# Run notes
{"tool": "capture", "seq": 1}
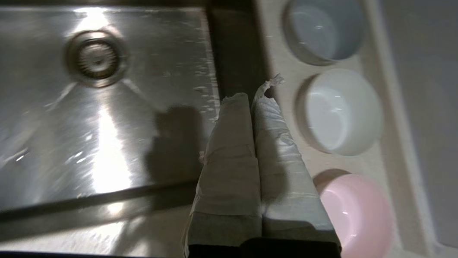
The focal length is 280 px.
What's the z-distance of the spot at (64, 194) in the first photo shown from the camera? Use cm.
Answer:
47.8 cm
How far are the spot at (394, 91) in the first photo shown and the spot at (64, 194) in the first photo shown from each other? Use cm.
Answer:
57.5 cm
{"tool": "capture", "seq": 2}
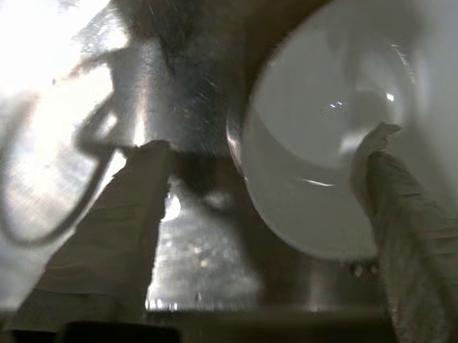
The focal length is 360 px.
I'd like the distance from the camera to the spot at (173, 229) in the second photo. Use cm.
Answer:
20.6 cm
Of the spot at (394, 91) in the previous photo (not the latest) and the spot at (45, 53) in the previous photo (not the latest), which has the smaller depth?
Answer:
The spot at (394, 91) in the previous photo (not the latest)
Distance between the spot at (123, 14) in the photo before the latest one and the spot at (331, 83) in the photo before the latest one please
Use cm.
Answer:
44.5 cm
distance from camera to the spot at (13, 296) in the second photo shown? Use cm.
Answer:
20.9 cm
